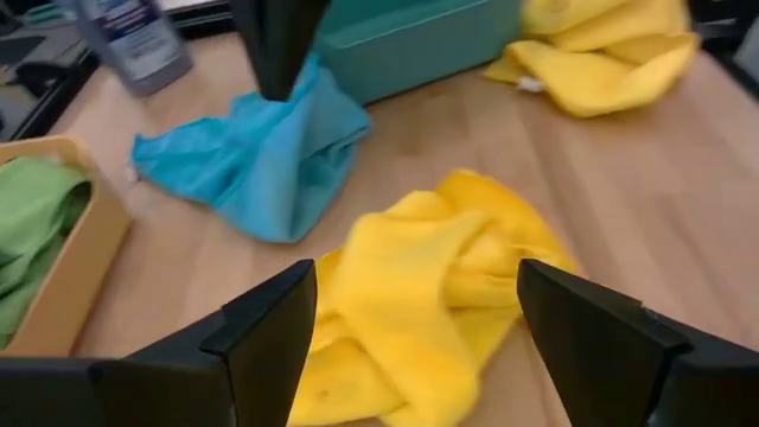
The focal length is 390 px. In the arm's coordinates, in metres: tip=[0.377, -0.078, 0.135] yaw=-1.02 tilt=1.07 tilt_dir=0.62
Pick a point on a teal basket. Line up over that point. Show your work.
Teal basket: pixel (394, 43)
Where the gripper would land: (433, 401)
Error right in the picture ≈ -0.007 m
Error up in the picture ≈ 0.290 m
Picture right, in the arm's axes = (cos(yaw), sin(yaw)) = (cos(-1.02), sin(-1.02)) = (0.523, -0.852)
Picture up, in the arm's axes = (-sin(yaw), cos(yaw)) = (0.852, 0.523)
Move = error right · picture right + error up · picture up = -0.007 · (0.523, -0.852) + 0.290 · (0.852, 0.523) = (0.243, 0.158) m
Goal = tip + move = (0.377, -0.078) + (0.243, 0.158) = (0.620, 0.080) m
Length of the move = √(0.243² + 0.158²) = 0.290 m
Already lined up (within 0.02 m)? 0.290 ≥ 0.02, so no
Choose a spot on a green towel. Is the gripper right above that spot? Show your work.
Green towel: pixel (43, 187)
Where the gripper would land: (433, 401)
Error right in the picture ≈ -0.283 m
Error up in the picture ≈ 0.151 m
Picture right, in the arm's axes = (cos(yaw), sin(yaw)) = (cos(-1.02), sin(-1.02)) = (0.523, -0.852)
Picture up, in the arm's axes = (-sin(yaw), cos(yaw)) = (0.852, 0.523)
Move = error right · picture right + error up · picture up = -0.283 · (0.523, -0.852) + 0.151 · (0.852, 0.523) = (-0.019, 0.320) m
Goal = tip + move = (0.377, -0.078) + (-0.019, 0.320) = (0.358, 0.242) m
Length of the move = √((-0.019)² + 0.320²) = 0.321 m
Lined up (within 0.02 m)? 0.321 ≥ 0.02, so no
